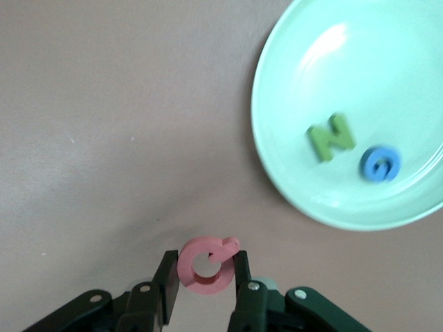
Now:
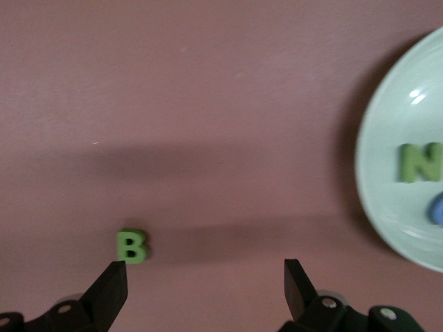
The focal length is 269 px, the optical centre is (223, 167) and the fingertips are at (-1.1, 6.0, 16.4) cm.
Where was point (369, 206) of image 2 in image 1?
[294, 198]
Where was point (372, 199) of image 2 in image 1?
[303, 191]
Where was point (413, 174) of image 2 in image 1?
[329, 151]
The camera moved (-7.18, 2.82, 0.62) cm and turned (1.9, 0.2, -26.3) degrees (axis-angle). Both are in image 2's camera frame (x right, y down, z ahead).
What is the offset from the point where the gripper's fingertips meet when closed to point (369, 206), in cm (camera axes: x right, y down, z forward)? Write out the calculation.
Same point in image 1: (294, 198)
Lens distortion: small
Without the rotation = (294, 198) rotated by (-1.9, -0.2, 26.3) degrees = (270, 235)
Parallax in x = 270 - 369 = -99 px
Pixels from centre = 270 - 223 = 47 px
Depth = (focal length * move right - pixels from centre * move ahead) / parallax = (269 * (-7.18) - 47 * 0.62) / (-99) = (-1931.42 - 29.14) / (-99) = -1960.56 / (-99) = 19.8 cm
Right of the camera: about 10.9 cm
Down from the camera: about 2.9 cm
From the fingertips = (right, down, depth) - fingertips = (10.9, 2.9, 19.8) - (-1.1, 6.0, 16.4) = (12.0, -3.1, 3.4) cm
Between the fingers? no
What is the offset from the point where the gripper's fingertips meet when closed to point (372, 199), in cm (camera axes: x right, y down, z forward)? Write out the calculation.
Same point in image 1: (303, 191)
Lens distortion: small
Without the rotation = (303, 191) rotated by (-1.9, -0.2, 26.3) degrees = (281, 233)
Parallax in x = 281 - 372 = -91 px
Pixels from centre = 281 - 223 = 58 px
Depth = (focal length * move right - pixels from centre * move ahead) / parallax = (269 * (-7.18) - 58 * 0.62) / (-91) = (-1931.42 - 35.96) / (-91) = -1967.38 / (-91) = 21.6 cm
Right of the camera = (x - centre x) * depth / focal length = (372 - 223) * 21.6 / 269 = 12.0 cm
Down from the camera = (y - centre y) * depth / focal length = (199 - 167) * 21.6 / 269 = 2.6 cm
From the fingertips = (right, down, depth) - fingertips = (12.0, 2.6, 21.6) - (-1.1, 6.0, 16.4) = (13.1, -3.4, 5.2) cm
Between the fingers? no
